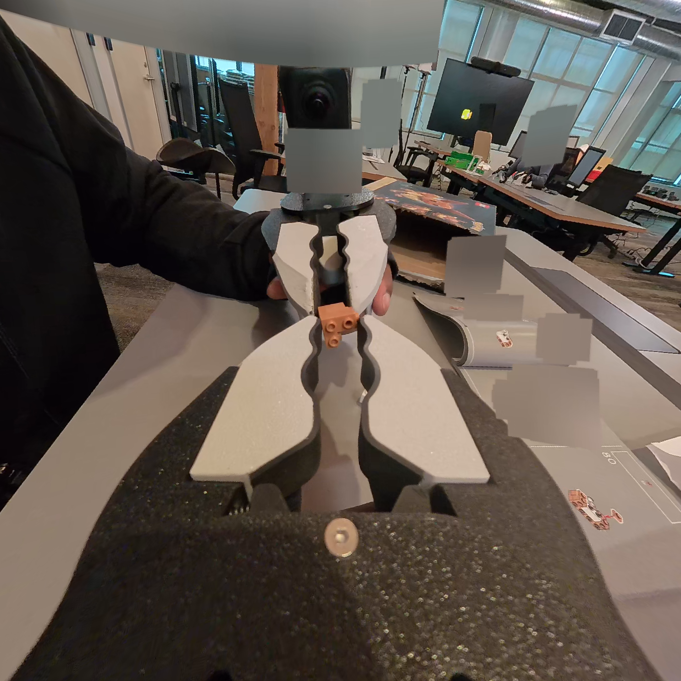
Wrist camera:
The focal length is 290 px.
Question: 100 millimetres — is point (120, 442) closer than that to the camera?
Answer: No.

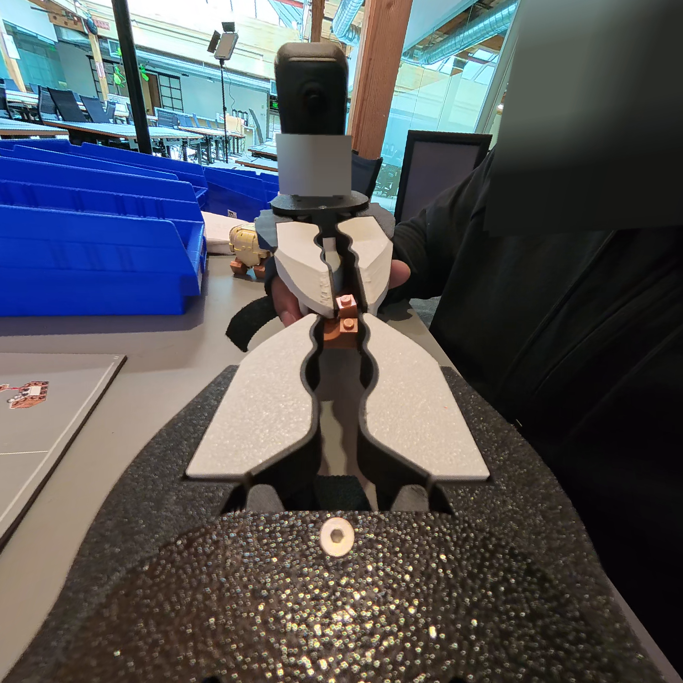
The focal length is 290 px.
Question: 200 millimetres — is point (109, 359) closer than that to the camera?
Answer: No.

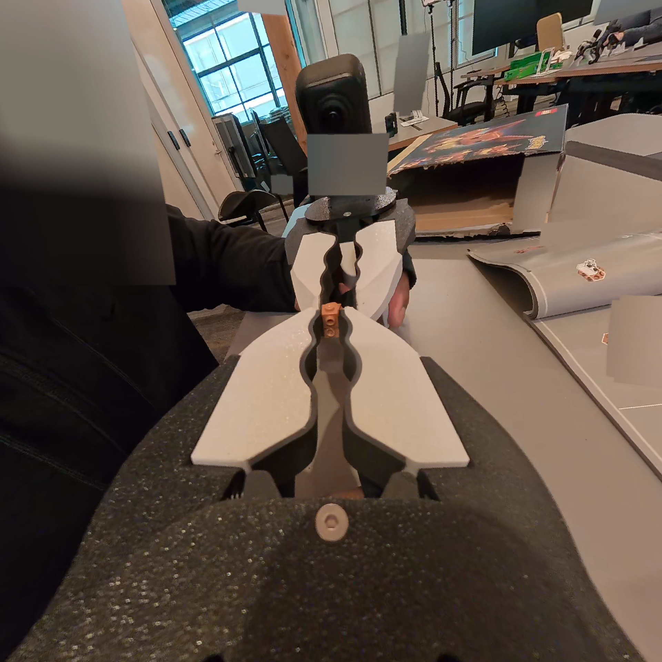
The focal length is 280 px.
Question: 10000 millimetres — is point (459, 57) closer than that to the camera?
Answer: Yes.

